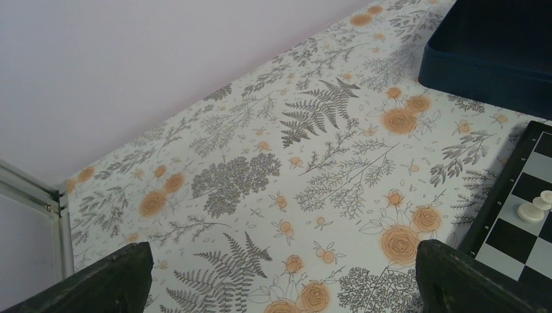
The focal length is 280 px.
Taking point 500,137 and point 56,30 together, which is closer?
point 500,137

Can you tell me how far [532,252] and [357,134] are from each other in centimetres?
21.7

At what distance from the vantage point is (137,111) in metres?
0.481

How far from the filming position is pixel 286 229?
33.3 centimetres

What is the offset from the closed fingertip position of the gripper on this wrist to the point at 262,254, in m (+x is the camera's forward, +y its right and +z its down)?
(0.227, -0.018, 0.079)

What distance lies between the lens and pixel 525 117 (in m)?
0.348

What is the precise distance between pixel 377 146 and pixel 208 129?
26.2 centimetres

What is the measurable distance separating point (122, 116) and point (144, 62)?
0.101 metres

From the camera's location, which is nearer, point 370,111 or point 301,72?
point 370,111

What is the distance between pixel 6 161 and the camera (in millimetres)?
423

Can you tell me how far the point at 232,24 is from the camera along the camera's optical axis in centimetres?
47.3

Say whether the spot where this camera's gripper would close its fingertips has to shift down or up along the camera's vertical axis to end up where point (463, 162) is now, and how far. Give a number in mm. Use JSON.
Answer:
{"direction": "up", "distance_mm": 27}

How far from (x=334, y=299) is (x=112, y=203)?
1.114 ft

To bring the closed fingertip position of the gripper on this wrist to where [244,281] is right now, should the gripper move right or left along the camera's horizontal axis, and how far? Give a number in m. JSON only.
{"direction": "left", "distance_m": 0.038}

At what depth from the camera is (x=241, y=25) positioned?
0.482 m

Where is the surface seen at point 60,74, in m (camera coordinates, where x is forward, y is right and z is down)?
(0.393, -0.305, -0.114)

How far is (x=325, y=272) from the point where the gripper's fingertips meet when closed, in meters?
0.225

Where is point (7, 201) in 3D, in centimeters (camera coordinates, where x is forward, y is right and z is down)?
(40.9, -39.6, 6.7)

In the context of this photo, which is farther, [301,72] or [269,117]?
[301,72]

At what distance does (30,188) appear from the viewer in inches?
17.53

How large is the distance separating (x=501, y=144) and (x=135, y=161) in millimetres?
516

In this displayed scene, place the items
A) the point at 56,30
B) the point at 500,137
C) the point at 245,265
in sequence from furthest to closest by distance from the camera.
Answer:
the point at 56,30, the point at 500,137, the point at 245,265

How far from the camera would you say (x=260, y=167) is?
1.292 ft

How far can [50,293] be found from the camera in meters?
0.062

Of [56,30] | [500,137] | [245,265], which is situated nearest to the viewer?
[245,265]

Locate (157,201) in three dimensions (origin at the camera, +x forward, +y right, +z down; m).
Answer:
(0.399, -0.170, 0.064)

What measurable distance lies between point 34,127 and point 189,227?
0.288 m
